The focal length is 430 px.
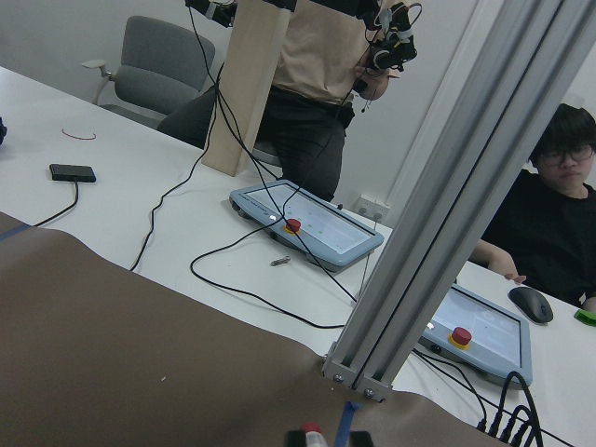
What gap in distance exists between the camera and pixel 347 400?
41.4 centimetres

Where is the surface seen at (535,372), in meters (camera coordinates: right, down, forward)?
(0.425, 0.264, 0.769)

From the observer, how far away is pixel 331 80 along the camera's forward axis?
1.432m

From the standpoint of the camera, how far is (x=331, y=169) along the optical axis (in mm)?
1277

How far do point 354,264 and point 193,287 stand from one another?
357 mm

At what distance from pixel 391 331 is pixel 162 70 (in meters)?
2.171

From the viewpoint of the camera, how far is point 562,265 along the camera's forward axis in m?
1.323

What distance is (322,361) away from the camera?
0.448 metres

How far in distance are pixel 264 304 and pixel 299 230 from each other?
0.726ft

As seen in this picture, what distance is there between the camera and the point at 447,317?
76.7cm

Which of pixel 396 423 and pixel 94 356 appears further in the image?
pixel 396 423

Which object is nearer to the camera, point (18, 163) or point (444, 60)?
point (18, 163)

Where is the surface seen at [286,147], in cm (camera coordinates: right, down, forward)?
(-3.7, -24.9, 138.6)

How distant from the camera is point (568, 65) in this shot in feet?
0.963

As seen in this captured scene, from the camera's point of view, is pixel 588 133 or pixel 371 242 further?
pixel 588 133

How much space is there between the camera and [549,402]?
0.703 metres

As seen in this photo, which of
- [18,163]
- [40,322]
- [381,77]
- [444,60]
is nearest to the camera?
[40,322]

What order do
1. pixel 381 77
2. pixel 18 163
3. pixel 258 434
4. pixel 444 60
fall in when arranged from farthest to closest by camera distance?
pixel 444 60, pixel 381 77, pixel 18 163, pixel 258 434

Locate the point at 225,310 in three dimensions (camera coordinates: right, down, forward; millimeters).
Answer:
(-107, 127, 643)

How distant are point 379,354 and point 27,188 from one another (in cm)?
66.1

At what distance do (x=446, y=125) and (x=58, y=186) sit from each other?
2.317 feet

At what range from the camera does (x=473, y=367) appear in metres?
0.711

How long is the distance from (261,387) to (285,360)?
0.046 m
